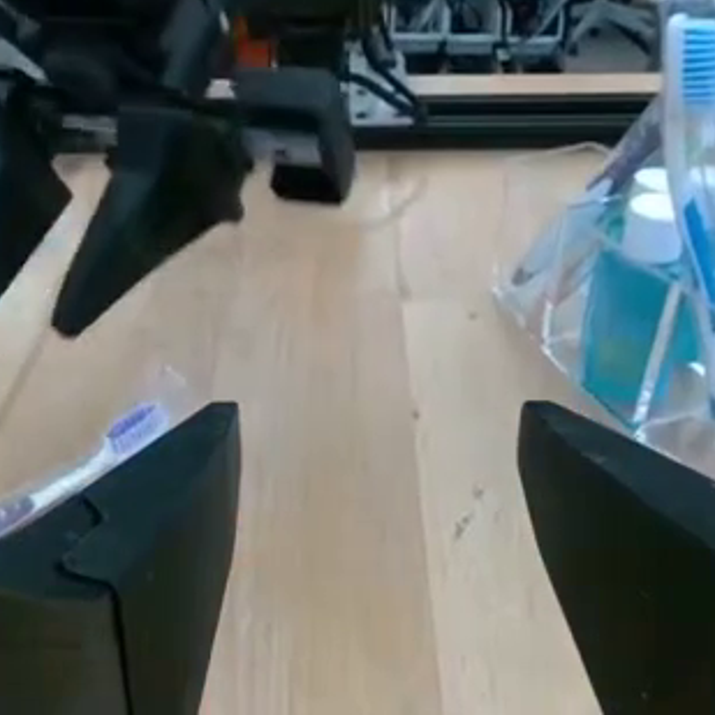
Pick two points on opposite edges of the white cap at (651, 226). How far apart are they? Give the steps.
Actual size ≈ 2.8 cm
Edge pixels: (651, 193), (651, 262)
Size in the image = 262 − 193 = 69 px
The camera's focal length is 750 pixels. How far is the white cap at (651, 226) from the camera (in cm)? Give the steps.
Depth = focal length × actual size / size in the image = 750 × 2.8 / 69 = 30.4 cm
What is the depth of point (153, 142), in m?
0.245
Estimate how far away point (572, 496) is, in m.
0.089
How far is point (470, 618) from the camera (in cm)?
25.5
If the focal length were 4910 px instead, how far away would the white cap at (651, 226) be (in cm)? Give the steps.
Depth = focal length × actual size / size in the image = 4910 × 2.8 / 69 = 199.2 cm
